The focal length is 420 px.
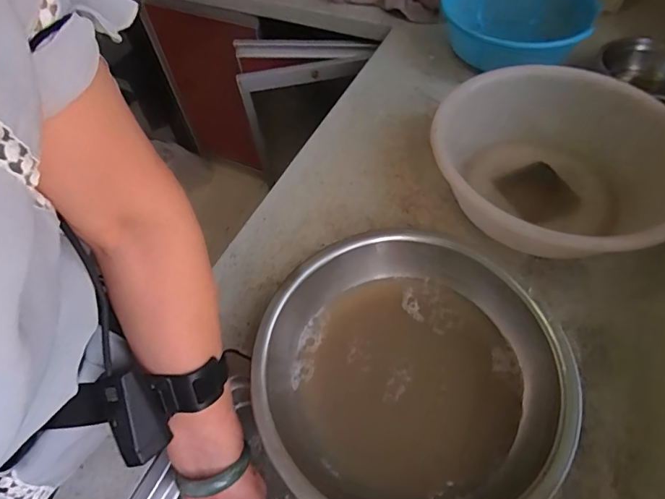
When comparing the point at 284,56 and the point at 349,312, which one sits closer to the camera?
the point at 349,312

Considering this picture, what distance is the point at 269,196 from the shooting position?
619 mm

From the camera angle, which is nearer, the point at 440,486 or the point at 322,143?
the point at 440,486

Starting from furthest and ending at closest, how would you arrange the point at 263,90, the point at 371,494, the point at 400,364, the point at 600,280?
the point at 263,90 → the point at 600,280 → the point at 400,364 → the point at 371,494

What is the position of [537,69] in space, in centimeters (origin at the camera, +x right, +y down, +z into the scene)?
(30.2, -26.6, 60.4)

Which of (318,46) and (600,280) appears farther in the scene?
(318,46)

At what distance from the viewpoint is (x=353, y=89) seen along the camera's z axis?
2.500 feet

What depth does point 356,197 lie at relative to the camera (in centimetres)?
62.0

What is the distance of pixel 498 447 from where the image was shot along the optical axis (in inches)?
15.88

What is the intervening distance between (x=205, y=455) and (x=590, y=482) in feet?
1.181

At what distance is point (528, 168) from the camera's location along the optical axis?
0.602 metres

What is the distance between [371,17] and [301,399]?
83.1 centimetres

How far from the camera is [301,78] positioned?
3.052 feet

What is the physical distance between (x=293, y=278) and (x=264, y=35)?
0.808m

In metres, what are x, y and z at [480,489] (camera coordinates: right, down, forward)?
(0.134, 0.216, 0.382)

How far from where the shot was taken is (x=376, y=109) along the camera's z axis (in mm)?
728

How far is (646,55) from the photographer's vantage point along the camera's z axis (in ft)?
2.335

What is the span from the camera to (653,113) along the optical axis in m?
0.542

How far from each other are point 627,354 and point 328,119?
0.538 meters

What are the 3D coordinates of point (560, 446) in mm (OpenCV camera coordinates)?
(194, 167, 358)

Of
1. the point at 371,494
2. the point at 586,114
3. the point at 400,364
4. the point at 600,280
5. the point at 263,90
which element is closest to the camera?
the point at 371,494

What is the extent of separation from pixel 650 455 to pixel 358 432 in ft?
0.945

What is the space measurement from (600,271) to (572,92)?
10.23 inches
